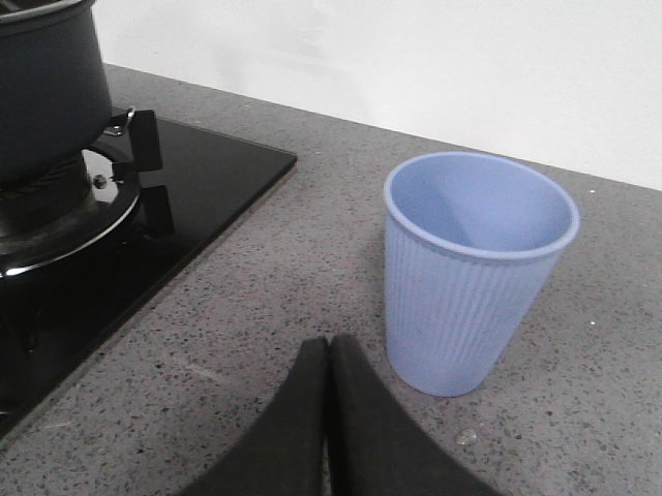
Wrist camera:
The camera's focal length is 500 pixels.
1. Width of the light blue cup please.
(A) 0.042 m
(B) 0.238 m
(C) 0.133 m
(D) 0.074 m
(D)
2. Longest visible extent of the light blue cup?
(A) 0.119 m
(B) 0.257 m
(C) 0.556 m
(D) 1.201 m
(A)
3. Along the viewing direction, how far away is the light blue cup?
(A) 0.672 m
(B) 0.269 m
(C) 0.425 m
(B)
4. Report the depth value at the pot.
(A) 0.161 m
(B) 0.295 m
(B)
